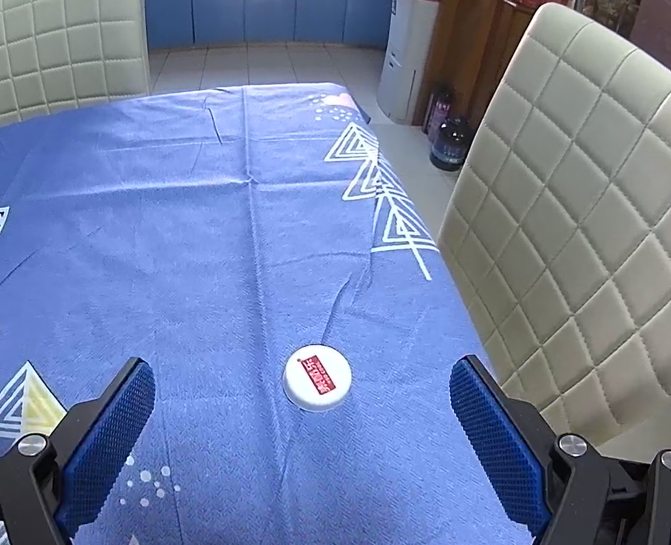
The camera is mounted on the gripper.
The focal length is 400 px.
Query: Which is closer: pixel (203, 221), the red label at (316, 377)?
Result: The red label at (316, 377)
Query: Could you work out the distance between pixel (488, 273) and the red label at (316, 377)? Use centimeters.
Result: 35.6 centimeters
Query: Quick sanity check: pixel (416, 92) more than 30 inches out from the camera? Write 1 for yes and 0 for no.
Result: 1
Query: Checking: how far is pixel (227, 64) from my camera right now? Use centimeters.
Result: 234.1 centimeters
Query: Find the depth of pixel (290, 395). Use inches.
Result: 8.8 inches
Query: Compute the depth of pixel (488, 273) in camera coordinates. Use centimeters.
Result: 50.6 centimeters
